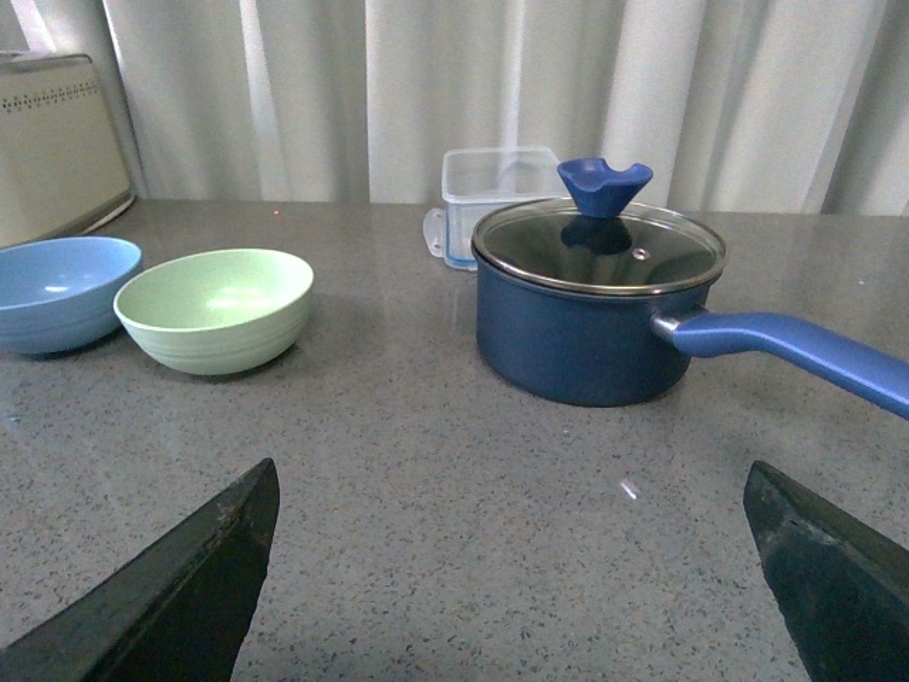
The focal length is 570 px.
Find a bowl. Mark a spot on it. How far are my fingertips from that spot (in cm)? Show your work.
Where the fingertips would meet: at (499, 474), depth ≈ 10.0 cm
Bowl: at (209, 313), depth ≈ 46.2 cm
Forward = object depth - fingertip depth = 46.2 - 10.0 = 36.2 cm
Right of the fingertips ≈ -20.9 cm
Down from the fingertips ≈ -5.1 cm
Straight-line distance = sqrt(forward^2 + right^2 + down^2) = sqrt(36.2^2 + (-20.9)^2 + (-5.1)^2) = 42.1 cm
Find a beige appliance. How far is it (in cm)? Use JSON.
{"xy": [64, 181], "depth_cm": 63.3}
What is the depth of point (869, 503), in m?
0.306
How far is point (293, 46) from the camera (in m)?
0.671
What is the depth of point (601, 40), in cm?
67.1
